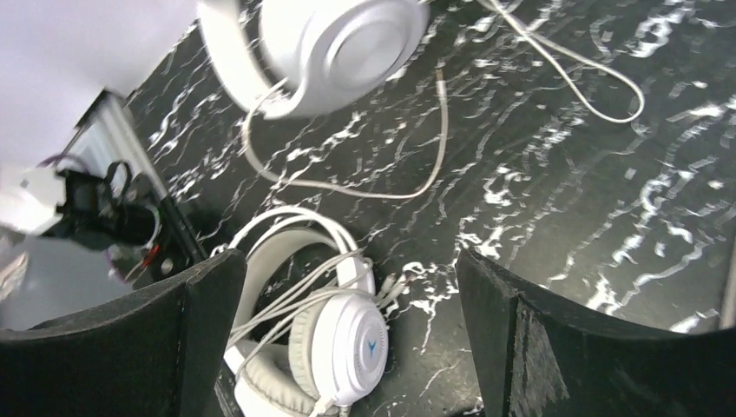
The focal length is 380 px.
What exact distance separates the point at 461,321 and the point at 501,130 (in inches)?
7.76

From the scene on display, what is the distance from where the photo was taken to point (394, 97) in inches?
17.55

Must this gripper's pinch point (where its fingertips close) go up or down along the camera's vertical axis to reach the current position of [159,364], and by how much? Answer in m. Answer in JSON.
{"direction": "down", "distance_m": 0.018}

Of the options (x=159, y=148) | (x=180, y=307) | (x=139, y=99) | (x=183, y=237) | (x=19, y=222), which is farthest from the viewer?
(x=139, y=99)

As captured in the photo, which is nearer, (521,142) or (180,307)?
(180,307)

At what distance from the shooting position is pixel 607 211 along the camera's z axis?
33.3 centimetres

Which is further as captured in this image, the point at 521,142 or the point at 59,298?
the point at 59,298

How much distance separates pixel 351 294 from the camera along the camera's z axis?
13.45 inches

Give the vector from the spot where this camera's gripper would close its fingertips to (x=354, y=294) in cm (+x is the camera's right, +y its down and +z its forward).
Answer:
(-0.5, 5.7, 19.4)

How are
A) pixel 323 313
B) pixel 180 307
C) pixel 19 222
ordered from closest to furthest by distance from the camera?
1. pixel 180 307
2. pixel 323 313
3. pixel 19 222

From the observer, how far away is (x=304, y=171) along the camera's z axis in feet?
1.562

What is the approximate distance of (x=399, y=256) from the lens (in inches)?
15.82

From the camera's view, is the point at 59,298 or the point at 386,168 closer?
the point at 386,168

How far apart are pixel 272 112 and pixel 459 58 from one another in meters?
0.274

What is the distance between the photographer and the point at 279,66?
19.3 cm

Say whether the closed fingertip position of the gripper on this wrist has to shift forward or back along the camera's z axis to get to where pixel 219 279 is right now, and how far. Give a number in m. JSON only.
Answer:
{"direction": "back", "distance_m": 0.027}

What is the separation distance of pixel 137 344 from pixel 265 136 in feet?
1.526

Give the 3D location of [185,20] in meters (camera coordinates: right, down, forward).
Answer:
(-0.318, -0.332, 0.646)

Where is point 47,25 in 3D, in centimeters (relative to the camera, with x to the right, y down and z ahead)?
(-49.4, -28.7, 57.3)

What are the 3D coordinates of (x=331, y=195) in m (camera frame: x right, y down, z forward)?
(-0.044, -0.020, 0.452)

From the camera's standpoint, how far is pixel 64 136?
703mm

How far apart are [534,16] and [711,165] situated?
0.721 ft

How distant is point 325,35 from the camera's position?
0.557 feet

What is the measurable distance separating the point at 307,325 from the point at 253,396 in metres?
0.077

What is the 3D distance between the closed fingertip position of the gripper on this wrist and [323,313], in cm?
19.3

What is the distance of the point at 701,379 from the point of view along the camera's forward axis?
46mm

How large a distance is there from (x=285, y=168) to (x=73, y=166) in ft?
1.601
